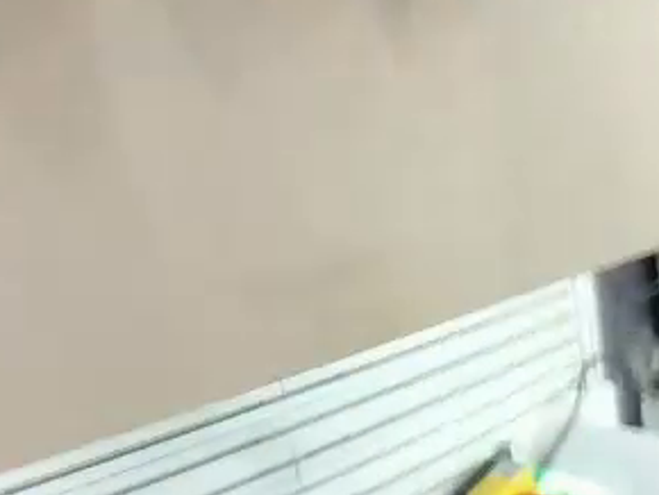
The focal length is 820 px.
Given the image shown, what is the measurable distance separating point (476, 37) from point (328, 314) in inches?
11.91

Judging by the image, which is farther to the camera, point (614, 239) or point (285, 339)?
point (614, 239)

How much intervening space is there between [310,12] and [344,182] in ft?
0.419

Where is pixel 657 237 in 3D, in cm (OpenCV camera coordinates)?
(38.8, -1.9, 92.6)

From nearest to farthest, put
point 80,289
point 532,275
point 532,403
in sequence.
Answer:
1. point 80,289
2. point 532,275
3. point 532,403

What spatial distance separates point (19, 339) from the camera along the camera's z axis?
0.430m

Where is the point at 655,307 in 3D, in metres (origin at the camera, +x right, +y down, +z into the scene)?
(1.126, 0.184, 2.697)

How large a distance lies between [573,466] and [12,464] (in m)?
0.703

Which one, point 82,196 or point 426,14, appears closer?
point 82,196

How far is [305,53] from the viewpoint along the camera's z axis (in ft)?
1.918

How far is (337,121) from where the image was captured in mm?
600

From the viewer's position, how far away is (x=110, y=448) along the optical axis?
605mm

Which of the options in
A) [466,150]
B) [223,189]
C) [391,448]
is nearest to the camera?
[223,189]

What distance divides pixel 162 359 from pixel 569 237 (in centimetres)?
46.0

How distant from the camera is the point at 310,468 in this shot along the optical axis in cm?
73.2

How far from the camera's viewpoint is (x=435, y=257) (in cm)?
65.8

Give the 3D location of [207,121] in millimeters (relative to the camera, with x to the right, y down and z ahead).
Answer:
(-77, -82, 525)

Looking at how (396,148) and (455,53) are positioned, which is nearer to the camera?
(396,148)

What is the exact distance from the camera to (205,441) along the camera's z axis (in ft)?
2.169

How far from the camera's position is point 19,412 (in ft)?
1.399

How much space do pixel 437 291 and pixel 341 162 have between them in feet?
0.446

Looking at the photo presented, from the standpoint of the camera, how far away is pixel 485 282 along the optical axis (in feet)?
2.293

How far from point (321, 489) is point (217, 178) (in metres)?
0.349
